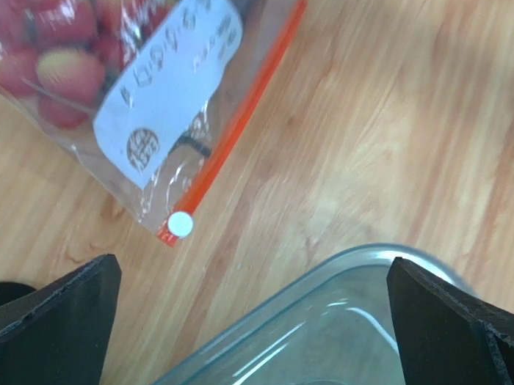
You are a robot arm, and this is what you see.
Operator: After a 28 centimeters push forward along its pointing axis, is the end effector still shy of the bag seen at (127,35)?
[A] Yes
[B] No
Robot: B
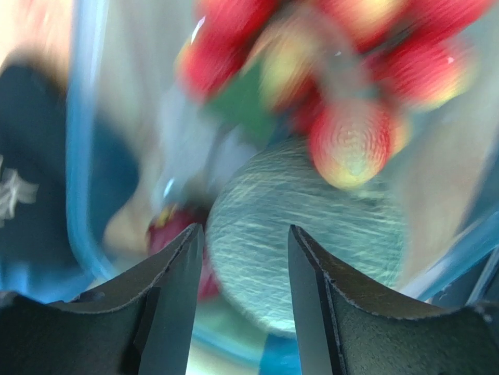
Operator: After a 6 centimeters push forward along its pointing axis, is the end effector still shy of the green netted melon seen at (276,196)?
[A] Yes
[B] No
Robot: B
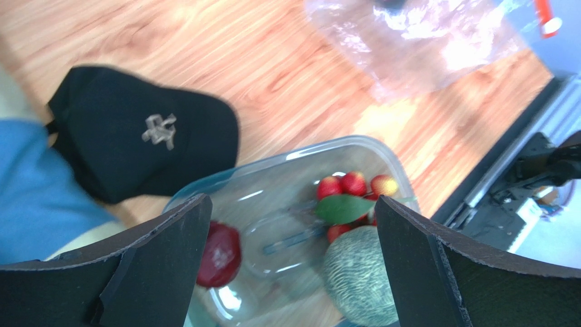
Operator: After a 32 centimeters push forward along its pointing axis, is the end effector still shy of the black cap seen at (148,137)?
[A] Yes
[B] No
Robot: B
